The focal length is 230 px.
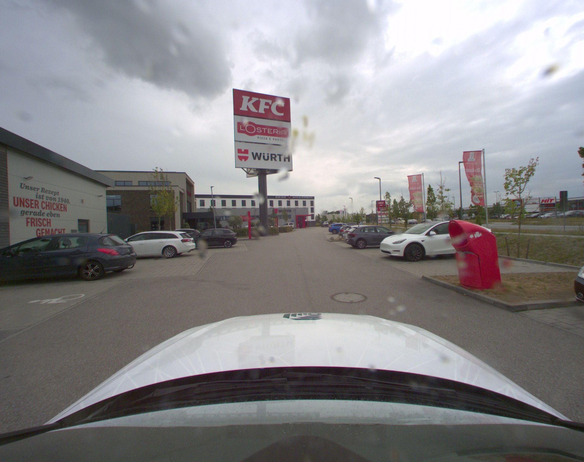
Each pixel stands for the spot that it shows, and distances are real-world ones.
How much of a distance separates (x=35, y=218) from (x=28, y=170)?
2432 millimetres

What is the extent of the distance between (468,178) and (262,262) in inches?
617

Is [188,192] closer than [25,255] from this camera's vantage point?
No

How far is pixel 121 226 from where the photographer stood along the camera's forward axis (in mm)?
22370

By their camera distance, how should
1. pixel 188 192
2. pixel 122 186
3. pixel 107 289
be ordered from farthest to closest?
1. pixel 188 192
2. pixel 122 186
3. pixel 107 289

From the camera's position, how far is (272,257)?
11822mm

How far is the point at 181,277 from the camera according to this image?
7597 millimetres

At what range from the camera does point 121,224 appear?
22.3 meters

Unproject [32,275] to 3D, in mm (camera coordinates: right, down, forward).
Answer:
(-7649, 1284, 7200)

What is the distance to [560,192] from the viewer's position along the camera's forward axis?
695 inches

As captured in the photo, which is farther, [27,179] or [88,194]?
[88,194]

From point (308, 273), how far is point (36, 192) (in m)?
15.4

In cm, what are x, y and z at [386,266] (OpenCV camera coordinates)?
(339, 124, 827)

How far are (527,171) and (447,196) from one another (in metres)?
6.70

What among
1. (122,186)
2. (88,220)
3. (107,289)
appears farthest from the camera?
(122,186)

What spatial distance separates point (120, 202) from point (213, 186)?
12.8 meters

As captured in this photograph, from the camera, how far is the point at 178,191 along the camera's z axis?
3104 cm

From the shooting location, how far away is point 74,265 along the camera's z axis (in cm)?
744

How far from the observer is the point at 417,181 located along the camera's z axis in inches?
942

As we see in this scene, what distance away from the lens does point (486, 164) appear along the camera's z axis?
16.0 m

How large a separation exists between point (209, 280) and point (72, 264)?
439 cm

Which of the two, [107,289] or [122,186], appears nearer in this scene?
[107,289]

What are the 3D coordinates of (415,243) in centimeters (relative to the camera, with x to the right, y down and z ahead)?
(507, 52, 939)
